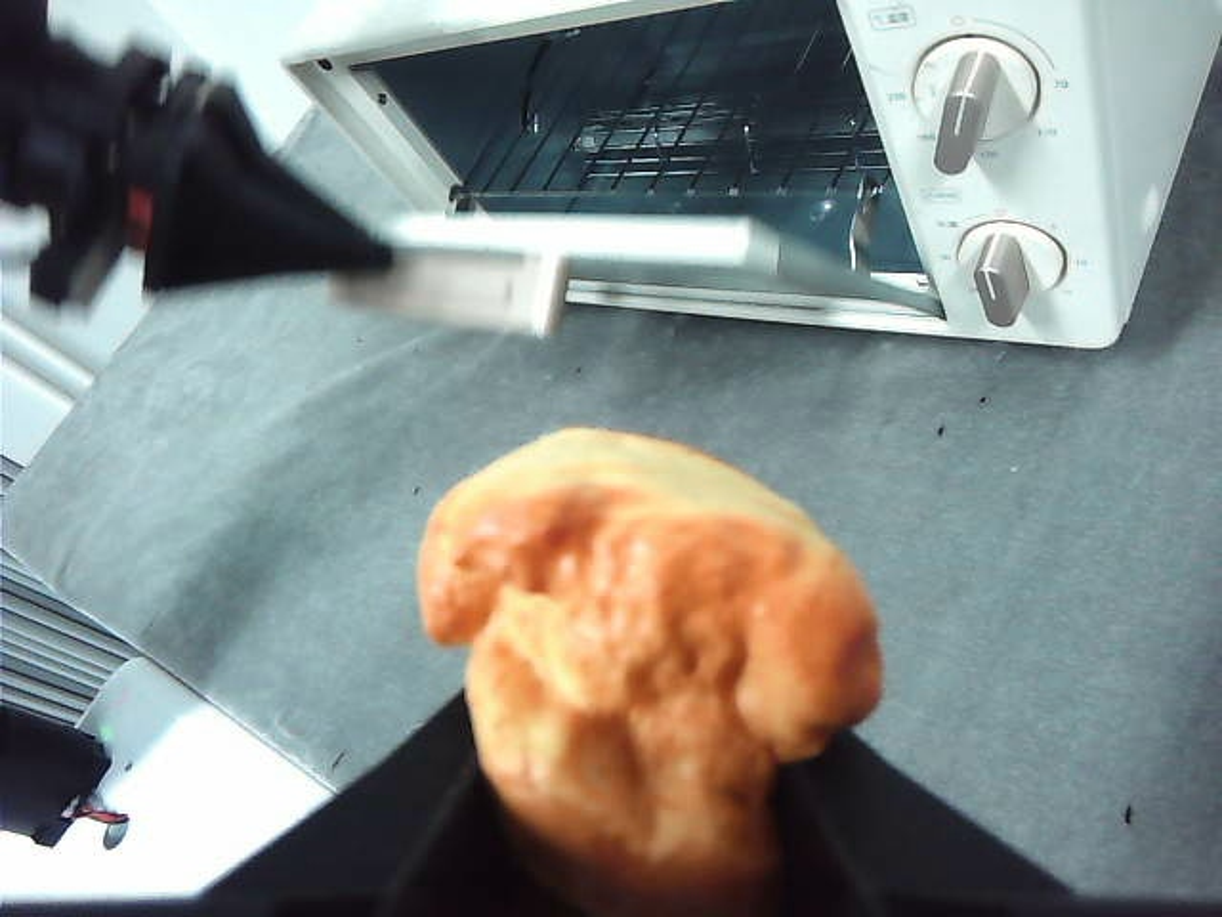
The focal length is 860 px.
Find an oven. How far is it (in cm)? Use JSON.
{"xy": [1127, 172], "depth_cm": 28.5}
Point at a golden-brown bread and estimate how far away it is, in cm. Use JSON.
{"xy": [650, 631], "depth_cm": 7.8}
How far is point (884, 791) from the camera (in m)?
0.079
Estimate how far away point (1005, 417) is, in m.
0.367
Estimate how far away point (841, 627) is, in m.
0.081
